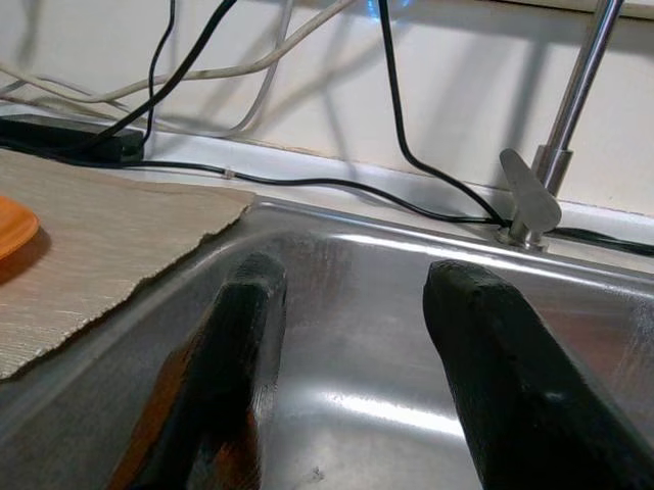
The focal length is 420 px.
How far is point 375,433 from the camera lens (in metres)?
0.356

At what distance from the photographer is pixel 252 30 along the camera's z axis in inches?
16.00

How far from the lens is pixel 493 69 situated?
1.271ft

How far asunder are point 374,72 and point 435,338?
0.362 m

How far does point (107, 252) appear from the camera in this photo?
0.738ft

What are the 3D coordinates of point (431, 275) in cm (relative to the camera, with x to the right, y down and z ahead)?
(2.6, 0.9, 10.1)

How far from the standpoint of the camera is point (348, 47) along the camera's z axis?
0.401 meters

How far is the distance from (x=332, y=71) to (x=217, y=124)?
5.52 inches

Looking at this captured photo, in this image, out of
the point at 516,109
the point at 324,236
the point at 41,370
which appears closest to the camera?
the point at 41,370

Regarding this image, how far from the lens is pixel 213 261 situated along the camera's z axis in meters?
0.261

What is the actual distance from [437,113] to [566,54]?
12.4 centimetres

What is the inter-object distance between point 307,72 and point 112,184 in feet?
0.711

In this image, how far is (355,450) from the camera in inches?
13.41

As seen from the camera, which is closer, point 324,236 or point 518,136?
point 324,236

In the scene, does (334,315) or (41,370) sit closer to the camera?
(41,370)

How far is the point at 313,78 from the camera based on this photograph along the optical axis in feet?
1.365

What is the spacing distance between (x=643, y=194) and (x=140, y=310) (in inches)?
18.22

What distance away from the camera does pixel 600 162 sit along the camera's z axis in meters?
0.399

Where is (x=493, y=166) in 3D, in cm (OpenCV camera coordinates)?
(17.0, -7.4, 41.7)

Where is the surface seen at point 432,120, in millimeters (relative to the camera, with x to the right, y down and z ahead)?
(106, -120, 412)

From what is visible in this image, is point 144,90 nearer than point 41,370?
No

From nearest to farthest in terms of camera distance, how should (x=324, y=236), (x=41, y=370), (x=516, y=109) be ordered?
1. (x=41, y=370)
2. (x=324, y=236)
3. (x=516, y=109)

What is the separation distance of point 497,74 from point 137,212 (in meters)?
0.346
